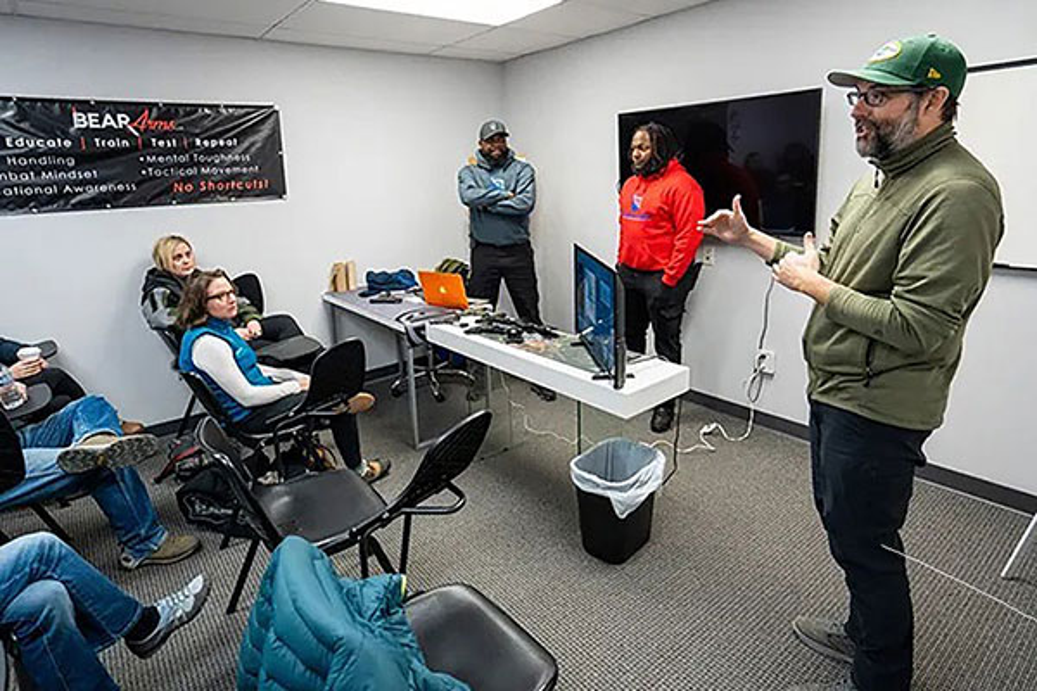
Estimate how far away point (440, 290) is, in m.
3.44
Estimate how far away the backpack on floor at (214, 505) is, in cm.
235.7
